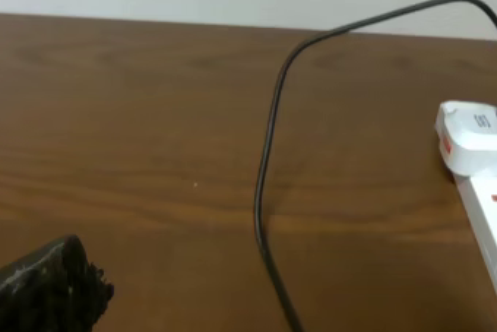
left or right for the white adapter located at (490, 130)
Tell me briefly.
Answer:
To line up with the white adapter located at (490, 130), the gripper must shift right.
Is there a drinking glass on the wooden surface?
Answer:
No, there is no drinking glass on the wooden surface.
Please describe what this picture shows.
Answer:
The picture shows a brown wood-grain surface with a black cable running across it, a white plug or adapter on a white strip at the right edge, part of a dark gripper at the lower left, and a pale background at the top.
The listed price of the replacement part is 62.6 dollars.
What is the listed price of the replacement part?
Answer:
62.6 dollars
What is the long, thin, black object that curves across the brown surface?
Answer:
It is a black cable.
